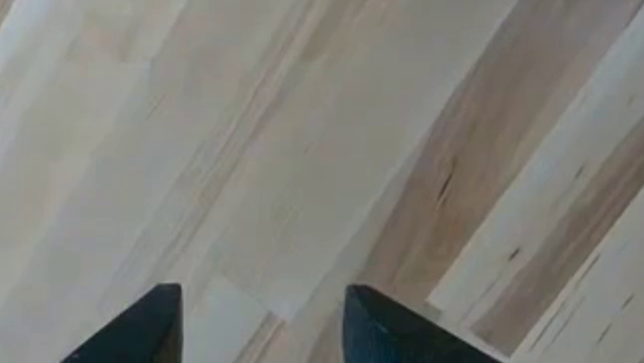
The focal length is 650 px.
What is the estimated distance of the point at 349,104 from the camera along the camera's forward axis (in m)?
0.317

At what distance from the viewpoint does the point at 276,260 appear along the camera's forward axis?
1.044ft

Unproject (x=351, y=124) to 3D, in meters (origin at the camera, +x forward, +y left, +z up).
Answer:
(0.316, -0.013, 0.027)

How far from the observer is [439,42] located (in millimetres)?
313

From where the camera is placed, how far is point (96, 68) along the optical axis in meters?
0.330

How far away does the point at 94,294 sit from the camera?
0.328 metres

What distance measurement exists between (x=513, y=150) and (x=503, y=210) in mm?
27

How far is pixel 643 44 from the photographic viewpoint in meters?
0.304

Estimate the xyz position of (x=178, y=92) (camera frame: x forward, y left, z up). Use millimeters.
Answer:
(325, 74, 45)

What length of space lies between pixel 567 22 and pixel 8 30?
0.918 ft

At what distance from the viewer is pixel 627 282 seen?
303 mm

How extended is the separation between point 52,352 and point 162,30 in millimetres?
182

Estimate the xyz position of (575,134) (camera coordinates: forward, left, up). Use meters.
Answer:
(0.306, -0.109, 0.020)

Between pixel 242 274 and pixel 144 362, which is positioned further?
pixel 242 274

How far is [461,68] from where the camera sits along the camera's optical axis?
1.023 feet

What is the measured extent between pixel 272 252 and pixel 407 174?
0.074 metres

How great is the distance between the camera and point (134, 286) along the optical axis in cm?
32.6

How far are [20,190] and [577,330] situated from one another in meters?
0.284

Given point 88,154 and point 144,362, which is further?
point 88,154

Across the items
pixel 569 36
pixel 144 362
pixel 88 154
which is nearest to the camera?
pixel 144 362

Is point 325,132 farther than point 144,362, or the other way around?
point 325,132

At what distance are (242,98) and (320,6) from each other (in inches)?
2.27

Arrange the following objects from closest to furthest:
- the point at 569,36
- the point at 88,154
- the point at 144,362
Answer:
the point at 144,362 < the point at 569,36 < the point at 88,154
